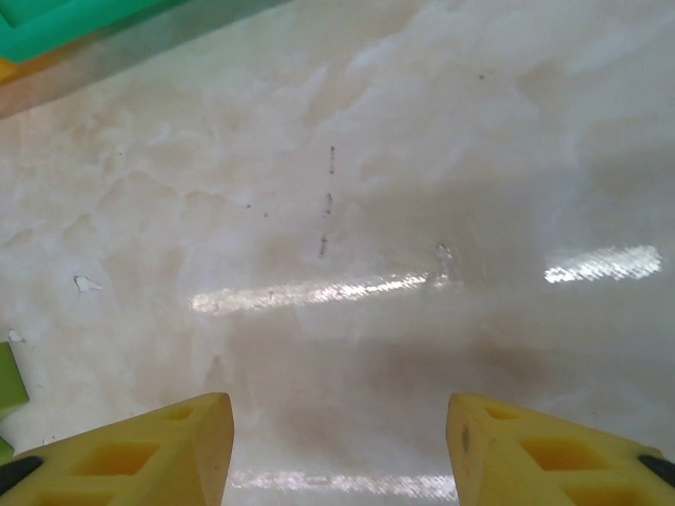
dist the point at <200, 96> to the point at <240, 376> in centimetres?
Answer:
~10.9 cm
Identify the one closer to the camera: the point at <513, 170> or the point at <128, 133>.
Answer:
the point at <513, 170>
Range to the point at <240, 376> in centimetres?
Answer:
~15.4 cm
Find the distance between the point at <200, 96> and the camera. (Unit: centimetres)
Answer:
~16.2 cm
